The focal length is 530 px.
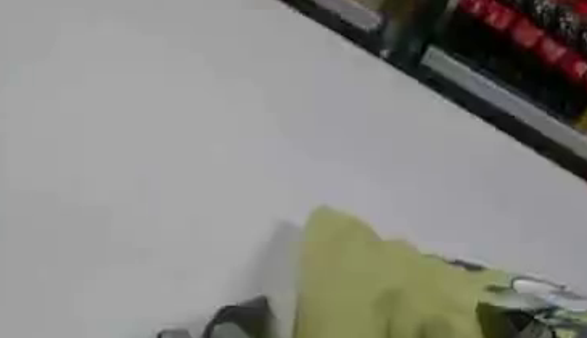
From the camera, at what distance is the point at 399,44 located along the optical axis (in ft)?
3.262

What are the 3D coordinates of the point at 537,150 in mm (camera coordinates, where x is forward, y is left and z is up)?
(1420, -679, 52)

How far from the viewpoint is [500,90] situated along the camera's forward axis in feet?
3.629

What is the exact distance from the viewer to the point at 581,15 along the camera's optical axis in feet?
3.509

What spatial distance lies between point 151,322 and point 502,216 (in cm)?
33.0

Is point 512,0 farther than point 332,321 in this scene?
Yes

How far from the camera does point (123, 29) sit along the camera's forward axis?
1.187 feet

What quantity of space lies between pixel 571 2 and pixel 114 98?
1.070 metres

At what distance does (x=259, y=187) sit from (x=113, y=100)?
91mm

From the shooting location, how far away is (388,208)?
35.0 cm

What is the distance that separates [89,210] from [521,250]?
0.322m

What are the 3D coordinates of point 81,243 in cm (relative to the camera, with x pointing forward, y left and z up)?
(21.2, 8.1, -2.9)

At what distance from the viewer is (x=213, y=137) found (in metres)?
0.314

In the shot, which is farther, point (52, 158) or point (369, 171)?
point (369, 171)

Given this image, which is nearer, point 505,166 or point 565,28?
point 505,166

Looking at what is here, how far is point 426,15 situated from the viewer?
0.967 metres

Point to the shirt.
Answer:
[455, 313]

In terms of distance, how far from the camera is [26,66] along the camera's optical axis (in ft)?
0.926
